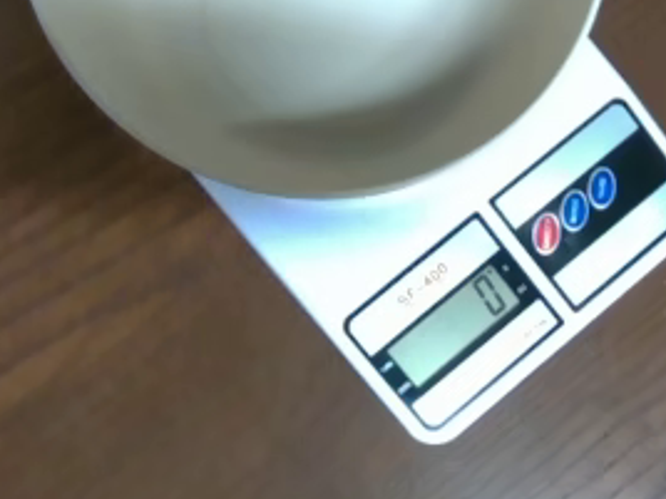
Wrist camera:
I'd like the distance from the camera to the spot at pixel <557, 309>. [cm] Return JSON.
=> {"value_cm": 30.6}
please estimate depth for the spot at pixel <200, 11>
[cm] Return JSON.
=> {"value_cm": 29.8}
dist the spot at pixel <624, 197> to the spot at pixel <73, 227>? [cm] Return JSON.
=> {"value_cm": 21.7}
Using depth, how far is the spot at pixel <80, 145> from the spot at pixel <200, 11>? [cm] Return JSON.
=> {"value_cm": 8.0}
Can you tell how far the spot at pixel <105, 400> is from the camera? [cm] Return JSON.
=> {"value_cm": 32.6}
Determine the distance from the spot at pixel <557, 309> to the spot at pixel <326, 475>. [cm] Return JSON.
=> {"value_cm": 11.2}
